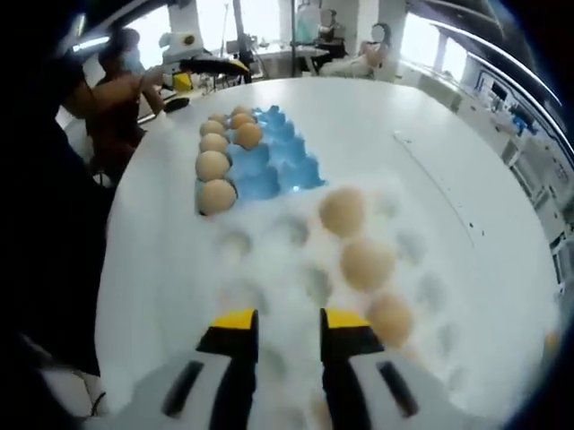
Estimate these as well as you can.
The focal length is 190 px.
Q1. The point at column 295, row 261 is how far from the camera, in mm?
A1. 151mm

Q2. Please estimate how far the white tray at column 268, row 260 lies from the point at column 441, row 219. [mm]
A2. 238mm

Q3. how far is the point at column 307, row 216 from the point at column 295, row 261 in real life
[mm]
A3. 43mm

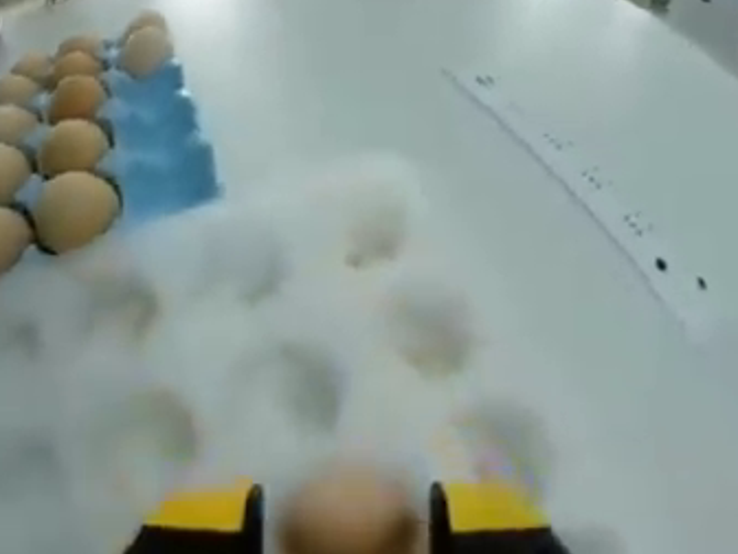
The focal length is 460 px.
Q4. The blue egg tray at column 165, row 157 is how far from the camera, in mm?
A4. 218mm

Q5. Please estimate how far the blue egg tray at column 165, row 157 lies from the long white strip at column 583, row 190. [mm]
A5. 251mm

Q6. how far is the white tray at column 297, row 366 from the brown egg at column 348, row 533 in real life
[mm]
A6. 59mm

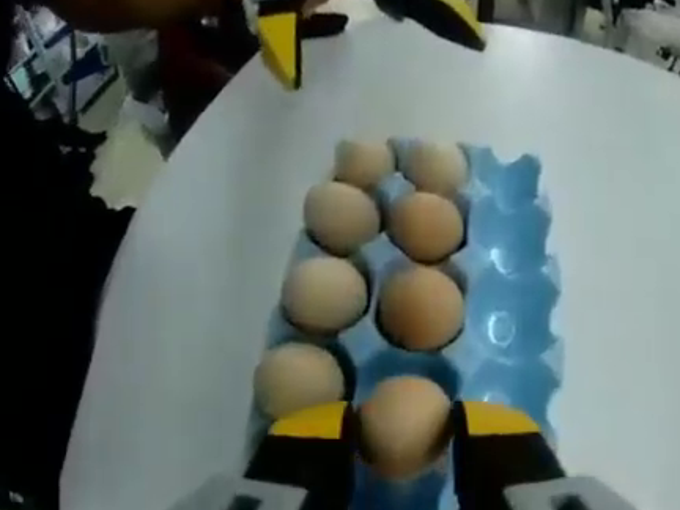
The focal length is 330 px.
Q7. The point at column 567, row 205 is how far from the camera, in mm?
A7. 200mm

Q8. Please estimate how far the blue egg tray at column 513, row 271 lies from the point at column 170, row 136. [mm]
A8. 840mm

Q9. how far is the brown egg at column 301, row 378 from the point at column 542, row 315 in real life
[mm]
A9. 122mm

